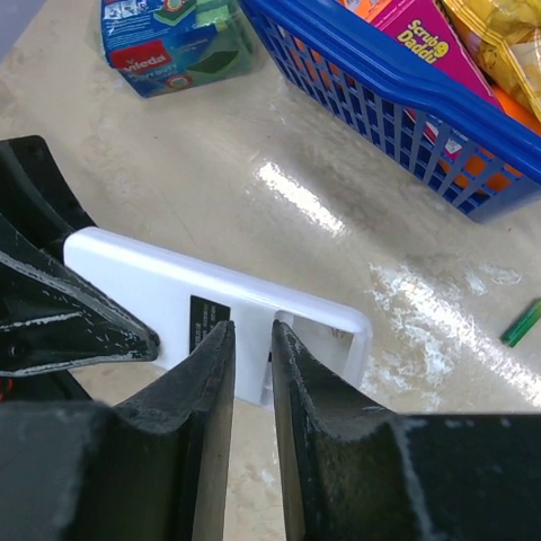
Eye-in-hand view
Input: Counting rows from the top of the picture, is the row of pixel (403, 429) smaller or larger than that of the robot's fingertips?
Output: larger
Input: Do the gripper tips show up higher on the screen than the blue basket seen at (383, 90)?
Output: no
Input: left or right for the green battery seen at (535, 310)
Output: right
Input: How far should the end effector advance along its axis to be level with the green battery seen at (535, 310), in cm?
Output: ~11.2 cm
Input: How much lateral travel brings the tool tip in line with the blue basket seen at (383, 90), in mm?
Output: 54 mm to the right
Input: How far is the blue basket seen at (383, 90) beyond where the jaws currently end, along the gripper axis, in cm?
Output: ~9.5 cm
